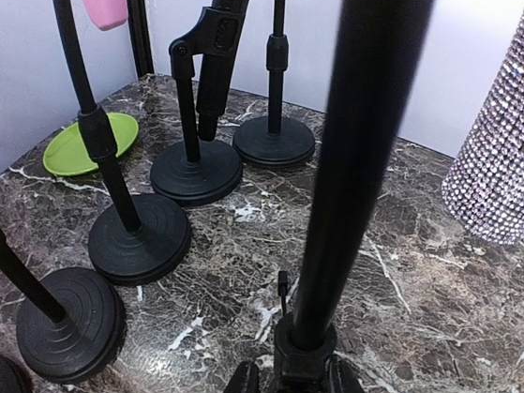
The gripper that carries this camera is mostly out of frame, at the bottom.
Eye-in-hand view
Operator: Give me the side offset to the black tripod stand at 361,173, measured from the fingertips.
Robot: Just about 0.009 meters to the right.
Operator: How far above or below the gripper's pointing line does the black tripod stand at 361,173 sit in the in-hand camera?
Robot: Jog 0.074 meters up.
